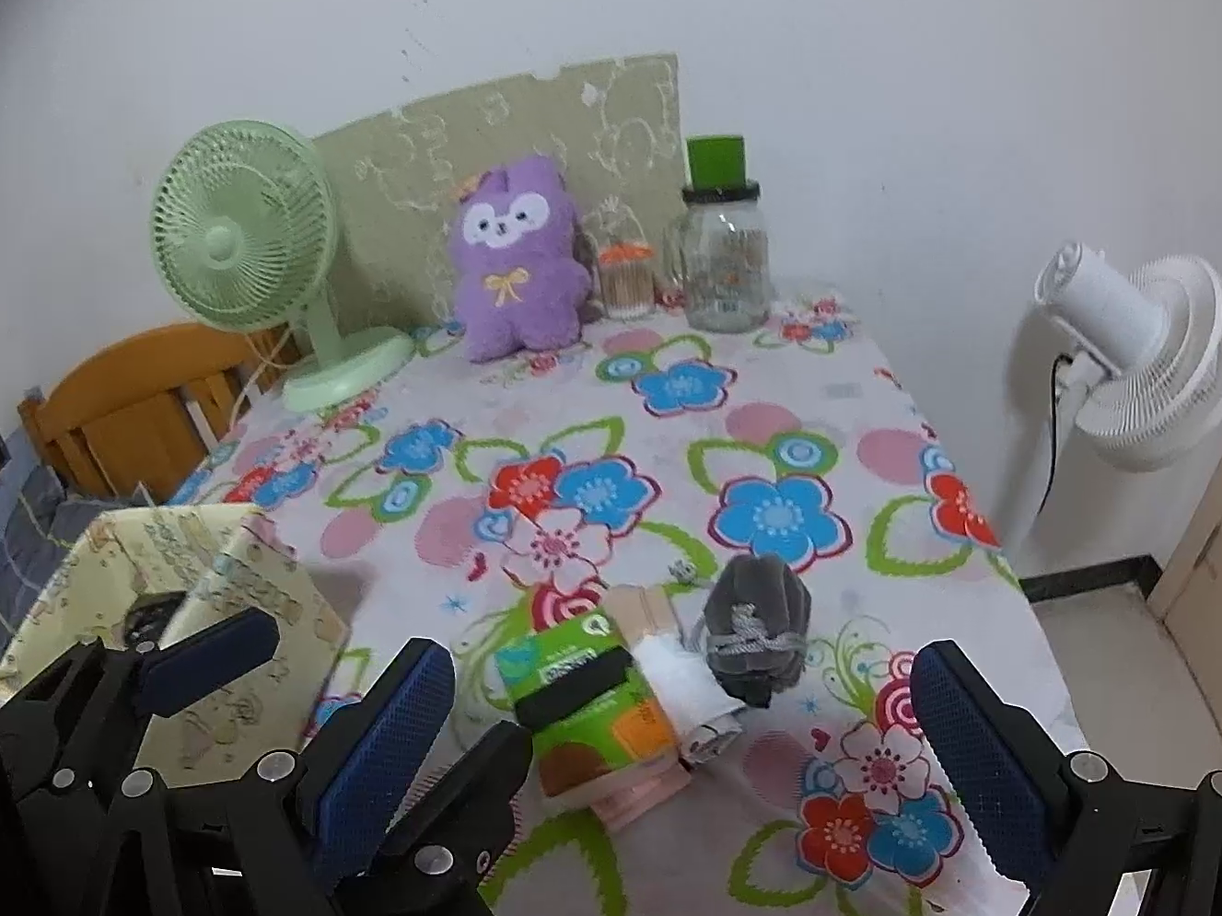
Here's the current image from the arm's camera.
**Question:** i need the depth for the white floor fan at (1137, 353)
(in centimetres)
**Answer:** 47.5 cm from the camera.

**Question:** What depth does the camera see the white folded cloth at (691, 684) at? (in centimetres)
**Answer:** 21.7 cm or so.

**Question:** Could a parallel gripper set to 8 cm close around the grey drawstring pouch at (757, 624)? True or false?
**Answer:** True.

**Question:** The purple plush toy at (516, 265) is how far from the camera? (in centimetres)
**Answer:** That's 50.3 cm.

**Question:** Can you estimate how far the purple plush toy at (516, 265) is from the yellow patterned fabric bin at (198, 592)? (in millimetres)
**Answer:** Straight line: 421 mm.

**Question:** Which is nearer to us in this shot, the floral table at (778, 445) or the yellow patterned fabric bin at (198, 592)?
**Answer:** Pretty sure it's the yellow patterned fabric bin.

